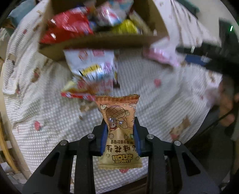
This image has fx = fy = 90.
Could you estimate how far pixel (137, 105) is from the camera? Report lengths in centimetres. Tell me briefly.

Along the camera's viewing axis, pixel (137, 105) is 18.9 centimetres out.

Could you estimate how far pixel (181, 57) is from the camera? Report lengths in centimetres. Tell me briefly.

Along the camera's viewing axis, pixel (181, 57) is 24.3 centimetres out.

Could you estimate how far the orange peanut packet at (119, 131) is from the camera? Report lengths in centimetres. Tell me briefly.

Along the camera's viewing axis, the orange peanut packet at (119, 131) is 10.2 centimetres out.

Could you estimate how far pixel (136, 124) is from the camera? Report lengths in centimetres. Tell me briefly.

Along the camera's viewing axis, pixel (136, 124) is 10.0 centimetres out.

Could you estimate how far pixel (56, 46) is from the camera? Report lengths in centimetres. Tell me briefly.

Along the camera's viewing axis, pixel (56, 46) is 11.2 centimetres out.

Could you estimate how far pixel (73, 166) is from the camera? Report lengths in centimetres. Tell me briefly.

Along the camera's viewing axis, pixel (73, 166) is 11.7 centimetres out.

